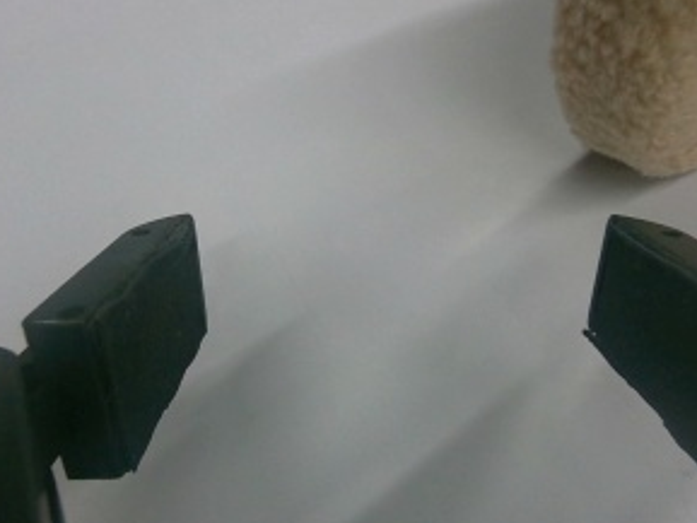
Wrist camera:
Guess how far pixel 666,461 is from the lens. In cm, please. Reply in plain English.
Maybe 10.9 centimeters.

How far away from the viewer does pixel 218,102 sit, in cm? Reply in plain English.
16.0 centimeters or so.

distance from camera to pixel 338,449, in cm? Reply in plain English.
Maybe 10.6 centimeters.

